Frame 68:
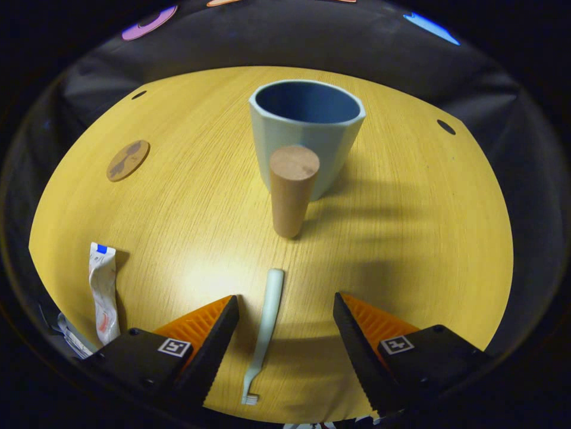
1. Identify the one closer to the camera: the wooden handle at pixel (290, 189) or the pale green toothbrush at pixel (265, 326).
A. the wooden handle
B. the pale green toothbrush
A
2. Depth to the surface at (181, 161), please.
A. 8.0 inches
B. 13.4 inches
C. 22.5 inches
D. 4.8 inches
A
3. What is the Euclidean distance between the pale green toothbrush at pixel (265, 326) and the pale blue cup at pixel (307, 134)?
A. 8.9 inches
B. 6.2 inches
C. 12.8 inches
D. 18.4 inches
B
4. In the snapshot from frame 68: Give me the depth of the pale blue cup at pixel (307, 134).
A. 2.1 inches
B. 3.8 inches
B
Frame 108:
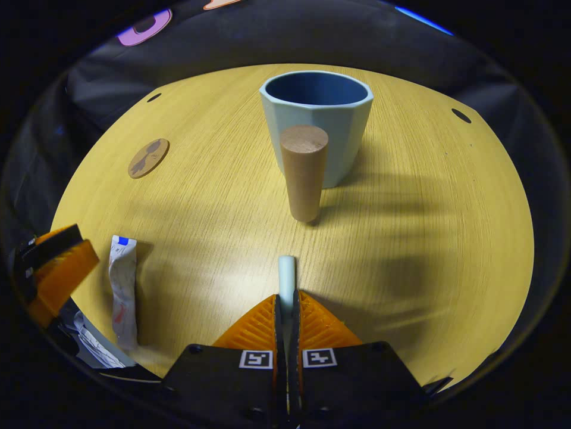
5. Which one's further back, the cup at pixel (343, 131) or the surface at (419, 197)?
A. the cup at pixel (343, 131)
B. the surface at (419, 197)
B
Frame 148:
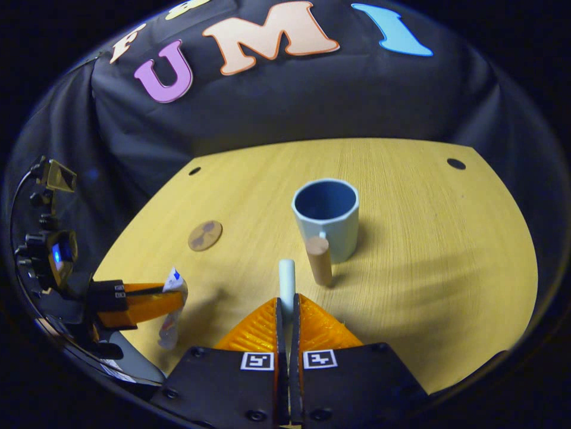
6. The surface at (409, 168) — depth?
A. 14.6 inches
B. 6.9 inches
A
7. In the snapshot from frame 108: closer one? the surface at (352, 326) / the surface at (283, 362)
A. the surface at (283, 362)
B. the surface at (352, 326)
A
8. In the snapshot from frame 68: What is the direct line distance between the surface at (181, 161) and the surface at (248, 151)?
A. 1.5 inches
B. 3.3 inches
B
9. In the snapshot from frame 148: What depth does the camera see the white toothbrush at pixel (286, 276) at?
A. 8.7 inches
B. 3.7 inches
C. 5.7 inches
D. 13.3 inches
C
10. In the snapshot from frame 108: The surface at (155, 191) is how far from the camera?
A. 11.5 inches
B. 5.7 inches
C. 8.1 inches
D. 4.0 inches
C
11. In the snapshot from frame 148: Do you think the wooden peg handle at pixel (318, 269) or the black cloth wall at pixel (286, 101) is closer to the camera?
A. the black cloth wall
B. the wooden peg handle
B
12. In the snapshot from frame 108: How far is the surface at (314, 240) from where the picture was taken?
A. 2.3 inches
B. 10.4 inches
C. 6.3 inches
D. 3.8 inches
C
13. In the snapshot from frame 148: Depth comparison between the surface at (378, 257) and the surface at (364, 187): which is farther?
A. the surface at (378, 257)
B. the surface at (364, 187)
B
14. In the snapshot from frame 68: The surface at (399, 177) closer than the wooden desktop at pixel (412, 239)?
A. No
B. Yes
A
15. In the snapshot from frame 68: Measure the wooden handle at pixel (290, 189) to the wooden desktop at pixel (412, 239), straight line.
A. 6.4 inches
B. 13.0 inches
A
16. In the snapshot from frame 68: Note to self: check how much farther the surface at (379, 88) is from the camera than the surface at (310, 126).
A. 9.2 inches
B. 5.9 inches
A
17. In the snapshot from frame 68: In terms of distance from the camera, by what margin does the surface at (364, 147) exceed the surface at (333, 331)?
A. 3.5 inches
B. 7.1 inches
A
